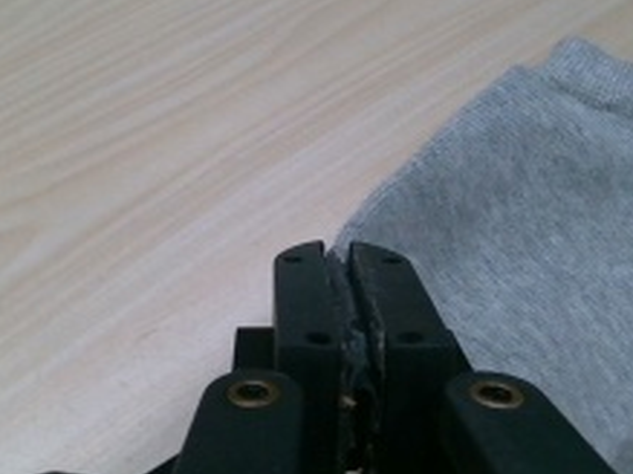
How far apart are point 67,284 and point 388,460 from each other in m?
0.144

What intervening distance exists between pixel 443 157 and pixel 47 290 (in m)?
0.133

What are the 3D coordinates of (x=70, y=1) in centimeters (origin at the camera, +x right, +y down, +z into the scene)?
(-11.2, -10.7, 28.5)

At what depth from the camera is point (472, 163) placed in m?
0.120

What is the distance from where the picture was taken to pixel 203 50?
262 millimetres

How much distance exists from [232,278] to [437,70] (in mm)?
123

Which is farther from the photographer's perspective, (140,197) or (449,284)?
(140,197)

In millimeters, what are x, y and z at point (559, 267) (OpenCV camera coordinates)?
(45, 6, 119)

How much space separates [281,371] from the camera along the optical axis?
7.8 centimetres

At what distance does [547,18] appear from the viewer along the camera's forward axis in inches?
10.75

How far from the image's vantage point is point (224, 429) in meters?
0.065

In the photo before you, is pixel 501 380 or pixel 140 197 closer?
pixel 501 380

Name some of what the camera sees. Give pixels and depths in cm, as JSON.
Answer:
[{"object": "grey sock", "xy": [625, 235], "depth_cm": 12.6}]

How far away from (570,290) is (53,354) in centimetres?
14.0

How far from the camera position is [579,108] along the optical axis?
13.4cm

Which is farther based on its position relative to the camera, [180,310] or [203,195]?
[203,195]

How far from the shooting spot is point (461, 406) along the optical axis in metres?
0.069

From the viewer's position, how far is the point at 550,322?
112 mm
